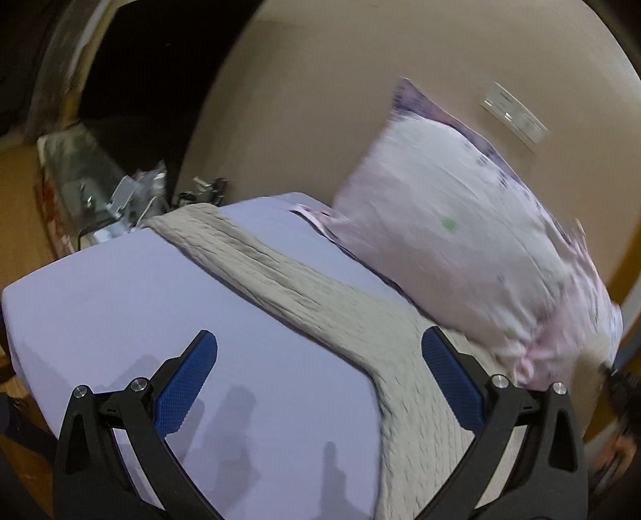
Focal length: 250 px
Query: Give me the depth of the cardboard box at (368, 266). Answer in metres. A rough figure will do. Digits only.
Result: Cardboard box not visible.
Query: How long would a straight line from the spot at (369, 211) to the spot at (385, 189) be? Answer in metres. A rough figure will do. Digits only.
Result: 0.05
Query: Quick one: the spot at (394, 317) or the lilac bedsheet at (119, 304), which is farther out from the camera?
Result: spot at (394, 317)
